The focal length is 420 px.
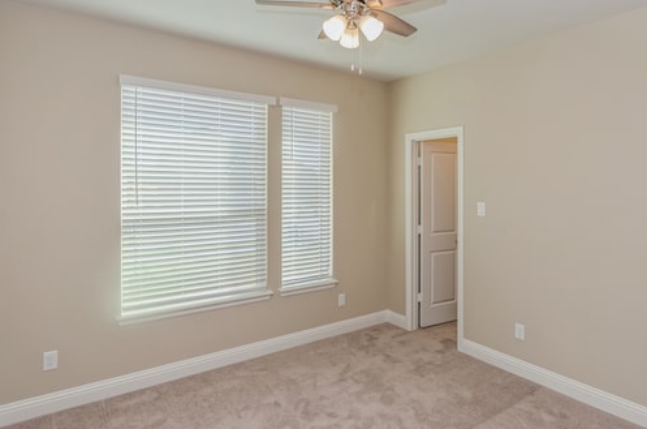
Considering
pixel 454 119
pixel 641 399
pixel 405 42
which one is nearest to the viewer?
pixel 641 399

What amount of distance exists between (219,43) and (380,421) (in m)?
3.08

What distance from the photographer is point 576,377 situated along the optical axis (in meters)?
3.01

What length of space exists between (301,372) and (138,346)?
4.14 feet

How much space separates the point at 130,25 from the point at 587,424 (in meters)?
4.15

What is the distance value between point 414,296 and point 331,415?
1.92 m

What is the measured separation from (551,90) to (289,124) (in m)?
2.23

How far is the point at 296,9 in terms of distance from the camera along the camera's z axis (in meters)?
2.71

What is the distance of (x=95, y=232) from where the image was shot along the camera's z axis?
10.1 ft

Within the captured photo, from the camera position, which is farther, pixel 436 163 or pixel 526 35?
pixel 436 163

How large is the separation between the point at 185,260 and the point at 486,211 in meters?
2.57

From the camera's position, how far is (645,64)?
2.52 metres

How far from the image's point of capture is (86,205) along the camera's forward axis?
9.98 ft

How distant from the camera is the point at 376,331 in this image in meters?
4.43

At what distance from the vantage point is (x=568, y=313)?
3055mm

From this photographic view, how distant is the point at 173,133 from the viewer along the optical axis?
332cm

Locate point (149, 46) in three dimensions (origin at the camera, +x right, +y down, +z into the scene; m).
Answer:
(-1.31, -1.28, 3.20)

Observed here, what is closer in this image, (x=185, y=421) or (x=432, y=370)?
(x=185, y=421)

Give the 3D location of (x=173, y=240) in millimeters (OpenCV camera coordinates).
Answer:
(-1167, 198, 3394)

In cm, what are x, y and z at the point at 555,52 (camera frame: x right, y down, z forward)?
(176, -122, 300)

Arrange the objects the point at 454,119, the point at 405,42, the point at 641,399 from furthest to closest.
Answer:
the point at 454,119 → the point at 405,42 → the point at 641,399

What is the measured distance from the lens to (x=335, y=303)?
14.3 ft
